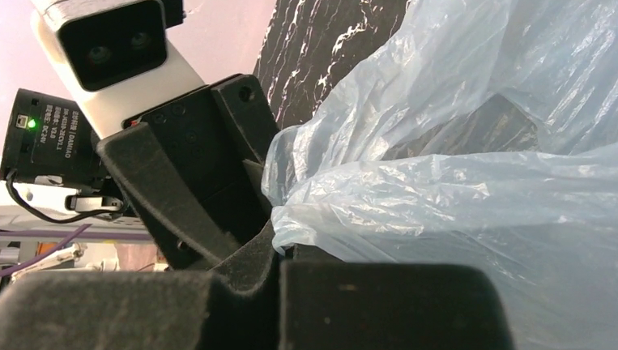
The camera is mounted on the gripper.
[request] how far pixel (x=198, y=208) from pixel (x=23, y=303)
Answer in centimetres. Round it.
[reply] 13 centimetres or so.
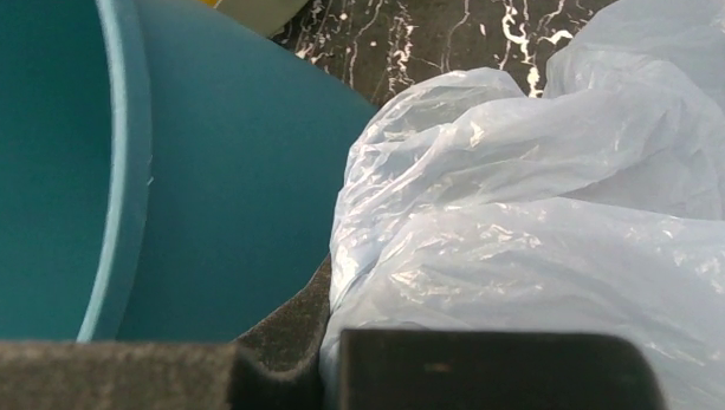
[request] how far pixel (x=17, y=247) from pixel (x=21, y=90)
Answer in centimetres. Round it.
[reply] 10 centimetres or so.
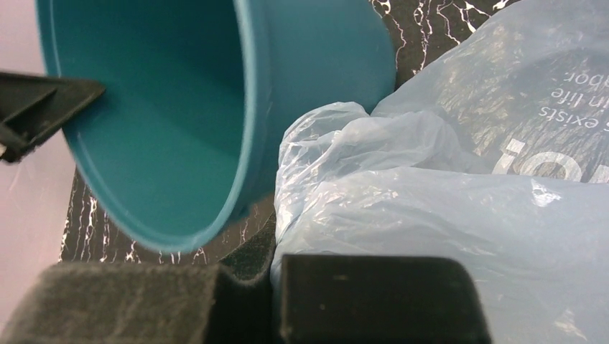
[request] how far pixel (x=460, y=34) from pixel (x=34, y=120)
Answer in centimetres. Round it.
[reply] 45 centimetres or so.
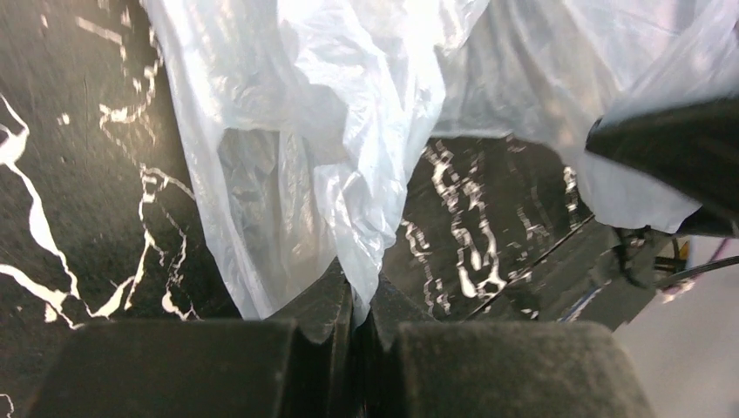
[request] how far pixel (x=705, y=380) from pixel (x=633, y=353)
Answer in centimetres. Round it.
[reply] 19 centimetres or so.
